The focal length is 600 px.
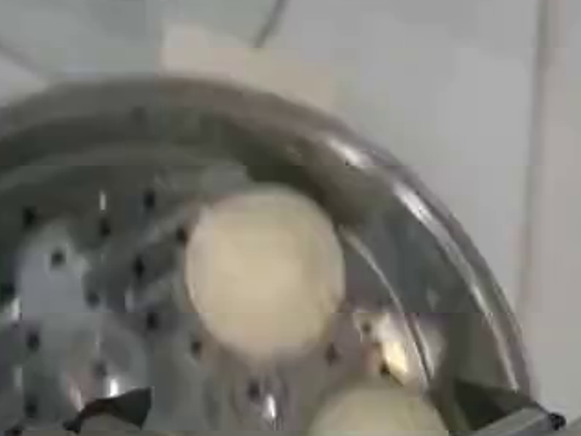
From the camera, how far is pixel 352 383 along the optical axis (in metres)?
0.28

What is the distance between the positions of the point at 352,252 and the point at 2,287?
0.16 metres

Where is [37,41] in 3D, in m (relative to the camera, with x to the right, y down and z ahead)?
(-0.179, -0.124, 0.424)

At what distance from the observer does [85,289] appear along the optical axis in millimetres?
262

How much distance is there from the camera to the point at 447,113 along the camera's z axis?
541 millimetres

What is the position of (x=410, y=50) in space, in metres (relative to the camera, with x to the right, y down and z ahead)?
(0.106, -0.147, 0.540)

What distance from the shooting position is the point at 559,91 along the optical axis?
56.0cm

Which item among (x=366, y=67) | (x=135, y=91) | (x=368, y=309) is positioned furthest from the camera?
(x=366, y=67)

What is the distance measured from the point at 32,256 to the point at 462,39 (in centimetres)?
44.6

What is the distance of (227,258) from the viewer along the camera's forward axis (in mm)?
247

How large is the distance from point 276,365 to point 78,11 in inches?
12.14

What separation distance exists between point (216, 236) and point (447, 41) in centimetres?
38.8

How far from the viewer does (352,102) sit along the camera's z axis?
1.663 feet

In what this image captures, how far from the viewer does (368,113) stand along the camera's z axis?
20.11 inches

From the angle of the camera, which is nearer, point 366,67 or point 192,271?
point 192,271

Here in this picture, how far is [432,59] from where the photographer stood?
546 mm

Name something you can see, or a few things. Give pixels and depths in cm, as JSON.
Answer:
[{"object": "baozi", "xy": [263, 271], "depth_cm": 24.4}]

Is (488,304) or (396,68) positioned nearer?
(488,304)
